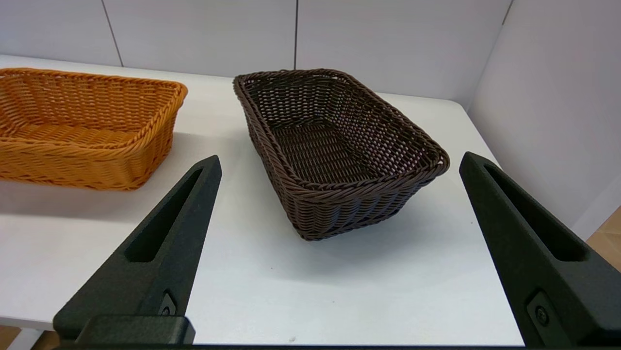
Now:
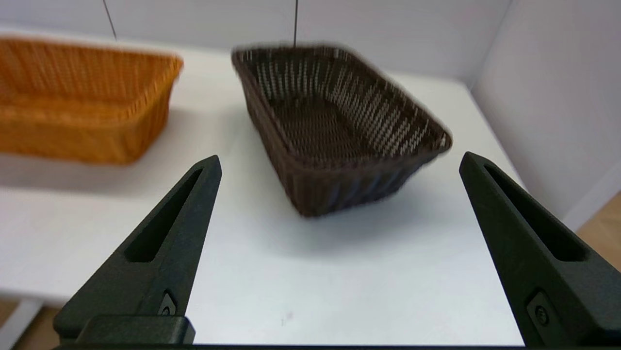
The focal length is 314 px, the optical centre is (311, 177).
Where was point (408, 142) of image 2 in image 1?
[407, 162]
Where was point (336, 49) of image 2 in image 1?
[335, 72]
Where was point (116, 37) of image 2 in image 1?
[123, 65]
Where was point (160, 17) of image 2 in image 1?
[165, 46]
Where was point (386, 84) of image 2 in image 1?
[384, 106]
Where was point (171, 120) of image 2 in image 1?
[176, 145]
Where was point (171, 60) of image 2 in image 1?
[176, 86]
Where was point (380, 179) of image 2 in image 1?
[380, 200]
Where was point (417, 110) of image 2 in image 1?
[415, 130]
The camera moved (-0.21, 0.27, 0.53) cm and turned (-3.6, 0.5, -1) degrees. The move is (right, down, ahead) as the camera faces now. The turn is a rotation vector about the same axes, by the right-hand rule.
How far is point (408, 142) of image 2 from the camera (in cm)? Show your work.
In image 1: (407, 162)
Lens distortion: small
Without the rotation = (407, 162) rotated by (3.6, -0.5, 1) degrees = (405, 144)
Disparity in x = 405 - 408 = -3 px, too small to triangulate
Depth by eye ~ 36.7 cm
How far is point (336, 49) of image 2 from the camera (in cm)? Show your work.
In image 1: (335, 72)
Lens distortion: small
Without the rotation = (335, 72) rotated by (3.6, -0.5, 1) degrees = (335, 50)
Disparity in x = 335 - 336 = -1 px, too small to triangulate
Depth by eye ~ 48.0 cm
